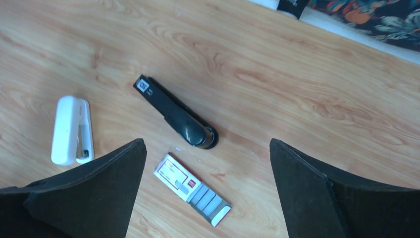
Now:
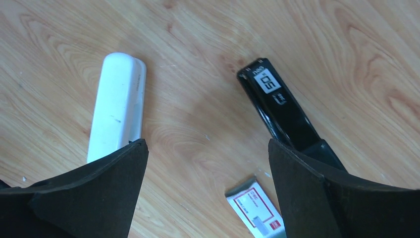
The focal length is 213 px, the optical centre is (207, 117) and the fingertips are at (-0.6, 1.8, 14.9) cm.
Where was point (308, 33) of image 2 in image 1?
[172, 55]
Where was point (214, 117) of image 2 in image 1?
[134, 120]
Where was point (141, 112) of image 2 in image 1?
[89, 130]
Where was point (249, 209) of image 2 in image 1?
[170, 176]
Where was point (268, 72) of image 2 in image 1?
[142, 80]
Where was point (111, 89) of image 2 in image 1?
[61, 115]
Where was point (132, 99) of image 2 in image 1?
[76, 119]
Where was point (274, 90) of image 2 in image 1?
[147, 89]
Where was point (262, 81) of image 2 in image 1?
[140, 86]
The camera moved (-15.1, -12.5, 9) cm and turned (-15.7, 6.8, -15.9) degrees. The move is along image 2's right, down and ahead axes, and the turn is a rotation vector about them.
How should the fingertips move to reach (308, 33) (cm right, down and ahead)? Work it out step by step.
Match in image 1: (172, 55)
Lens distortion: small
Without the rotation = (172, 55) rotated by (15.7, -6.8, 15.9) degrees = (169, -30)
Parallax in x = 169 − 308 = -139 px
Pixels from centre = 169 − 207 = -38 px
Depth = (focal length × move right − pixels from centre × move ahead) / parallax = (213 × (-15.1) − (-38) × 9) / (-139) = (-3216.3 − (-342)) / (-139) = -2874.3 / (-139) = 20.7 cm
Right of the camera = (x − centre x) × depth / focal length = (308 − 207) × 20.7 / 213 = 9.8 cm
Down from the camera = (y − centre y) × depth / focal length = (33 − 117) × 20.7 / 213 = -8.2 cm
From the fingertips = (right, down, depth) − fingertips = (9.8, -8.2, 20.7) − (-0.6, 1.8, 14.9) = (10.4, -10.0, 5.8) cm
Between the fingers? no
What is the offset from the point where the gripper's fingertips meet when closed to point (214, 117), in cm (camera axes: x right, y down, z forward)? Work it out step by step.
Match in image 1: (134, 120)
Lens distortion: small
Without the rotation = (134, 120) rotated by (15.7, -6.8, 15.9) degrees = (111, 33)
Parallax in x = 111 − 214 = -103 px
Pixels from centre = 111 − 207 = -96 px
Depth = (focal length × move right − pixels from centre × move ahead) / parallax = (213 × (-15.1) − (-96) × 9) / (-103) = (-3216.3 − (-864)) / (-103) = -2352.3 / (-103) = 22.8 cm
Right of the camera = (x − centre x) × depth / focal length = (214 − 207) × 22.8 / 213 = 0.7 cm
Down from the camera = (y − centre y) × depth / focal length = (117 − 117) × 22.8 / 213 = 0.0 cm
From the fingertips = (right, down, depth) − fingertips = (0.7, 0.0, 22.8) − (-0.6, 1.8, 14.9) = (1.3, -1.8, 7.9) cm
Between the fingers? no
